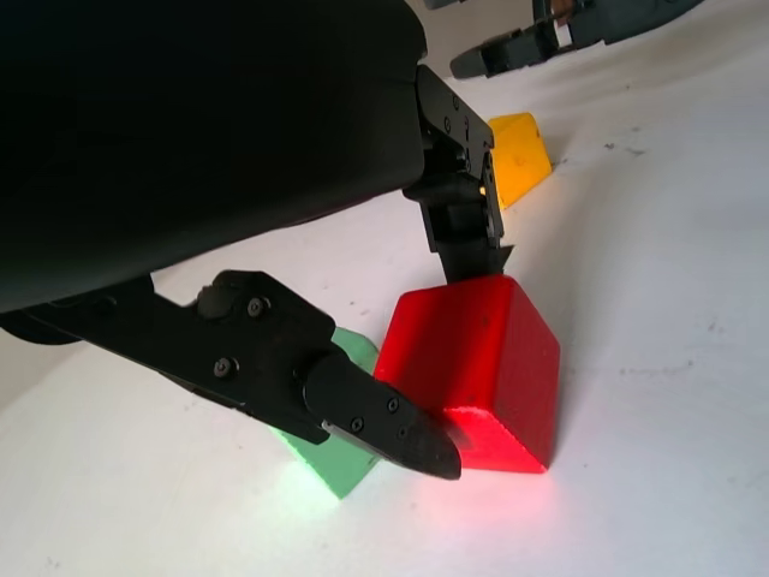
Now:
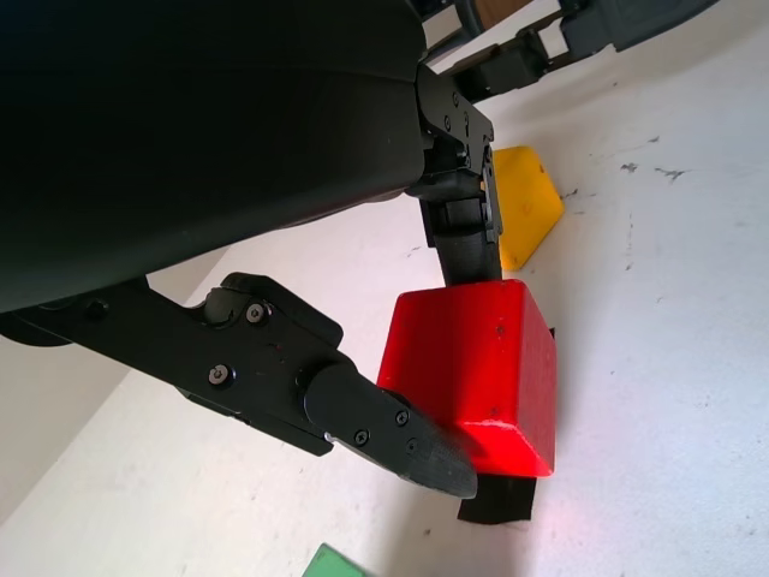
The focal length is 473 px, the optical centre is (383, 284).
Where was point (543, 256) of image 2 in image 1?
[525, 202]
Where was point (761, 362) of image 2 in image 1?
[635, 269]
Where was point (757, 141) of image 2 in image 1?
[702, 139]
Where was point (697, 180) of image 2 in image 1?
[651, 161]
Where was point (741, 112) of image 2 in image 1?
[703, 119]
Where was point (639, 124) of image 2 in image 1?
[631, 119]
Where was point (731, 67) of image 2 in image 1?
[712, 87]
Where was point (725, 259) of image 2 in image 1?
[644, 211]
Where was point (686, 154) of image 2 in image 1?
[653, 143]
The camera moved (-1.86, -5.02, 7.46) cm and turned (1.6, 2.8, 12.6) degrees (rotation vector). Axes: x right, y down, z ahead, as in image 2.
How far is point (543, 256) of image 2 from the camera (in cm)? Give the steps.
Same point in image 1: (525, 202)
Lens distortion: small
Corrected for the turn = (525, 202) rotated by (-1.6, -2.8, -12.6) degrees = (480, 190)
Shift in y = 190 − 256 = -66 px
Pixels from centre = 190 − 284 = -94 px
Depth = (focal length × move down − pixels from centre × move ahead) ÷ shift = (473 × (-5.02) − (-94) × 7.46) ÷ (-66) = (-2374.46 − (-701.24)) ÷ (-66) = -1673.22 ÷ (-66) = 25.4 cm
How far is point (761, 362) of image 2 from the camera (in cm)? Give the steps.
Same point in image 1: (635, 269)
Lens distortion: small
Corrected for the turn = (635, 269) rotated by (-1.6, -2.8, -12.6) degrees = (598, 232)
Shift in x = 598 − 761 = -163 px
Pixels from centre = 598 − 383 = 215 px
Depth = (focal length × move right − pixels from centre × move ahead) ÷ shift = (473 × (-1.86) − 215 × 7.46) ÷ (-163) = (-879.78 − 1603.9) ÷ (-163) = -2483.68 ÷ (-163) = 15.2 cm
